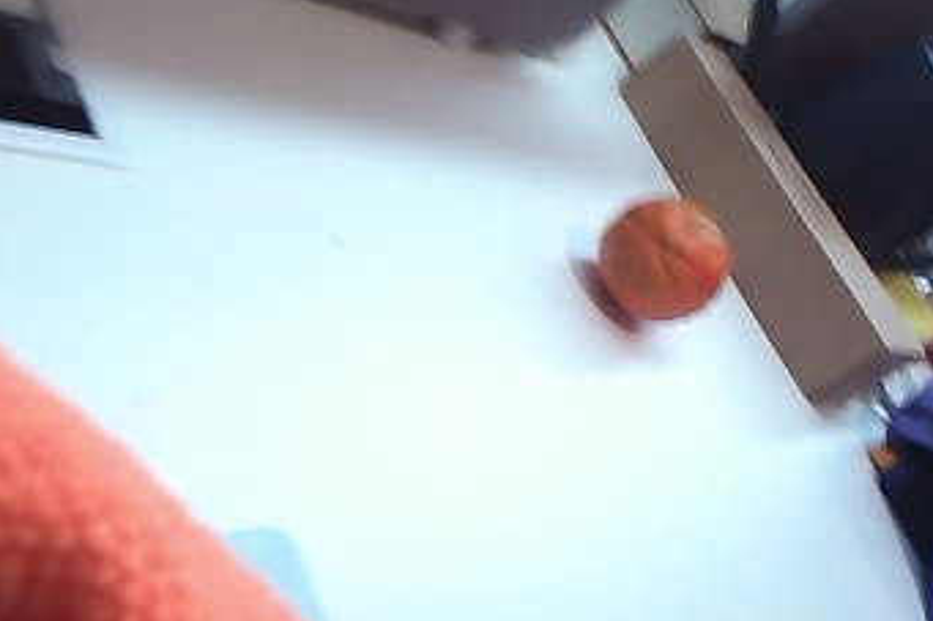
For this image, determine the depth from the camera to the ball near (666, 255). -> Maybe 712 millimetres.
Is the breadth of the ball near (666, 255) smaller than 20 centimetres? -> yes
